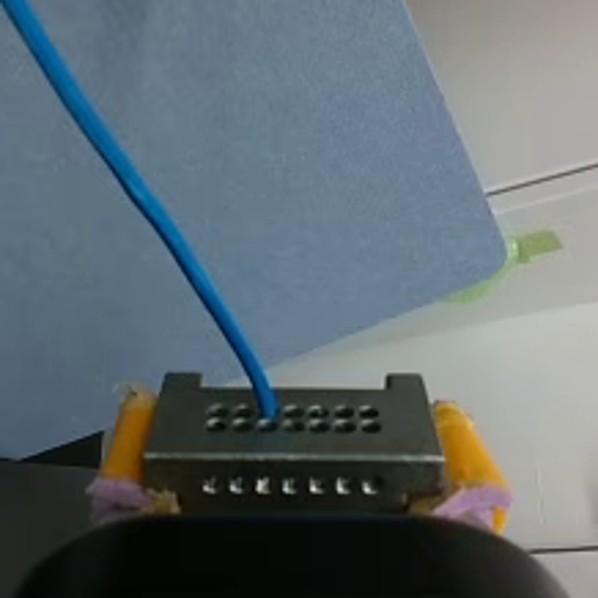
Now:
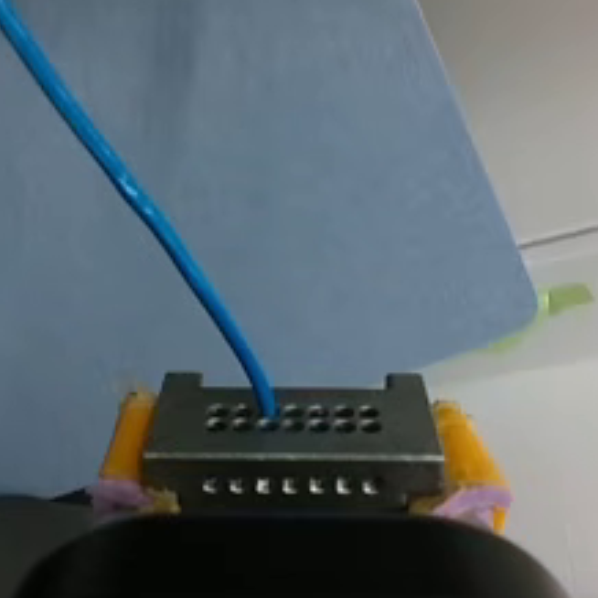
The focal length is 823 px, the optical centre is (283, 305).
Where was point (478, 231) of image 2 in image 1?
[446, 179]
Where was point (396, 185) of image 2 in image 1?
[362, 132]
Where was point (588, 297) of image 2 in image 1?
[557, 244]
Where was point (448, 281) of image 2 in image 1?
[416, 230]
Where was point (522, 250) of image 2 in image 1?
[490, 199]
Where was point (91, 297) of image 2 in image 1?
[53, 254]
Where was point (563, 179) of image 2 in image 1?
[531, 124]
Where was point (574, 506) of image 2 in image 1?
[544, 451]
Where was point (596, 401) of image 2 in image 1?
[565, 348]
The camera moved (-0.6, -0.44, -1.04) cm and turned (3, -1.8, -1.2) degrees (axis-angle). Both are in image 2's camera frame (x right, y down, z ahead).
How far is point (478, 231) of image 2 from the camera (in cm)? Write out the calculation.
Same point in image 1: (446, 179)
Lens distortion: small
Without the rotation = (446, 179) rotated by (-3, 1.8, 1.2) degrees = (474, 226)
Shift in y = 226 - 231 = -5 px, too small to triangulate
Depth by eye: about 70.3 cm
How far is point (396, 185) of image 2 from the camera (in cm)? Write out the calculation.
Same point in image 1: (362, 132)
Lens distortion: small
Without the rotation = (362, 132) rotated by (-3, 1.8, 1.2) degrees = (390, 178)
Shift in y = 178 - 185 = -7 px, too small to triangulate
Depth by eye: about 68.1 cm
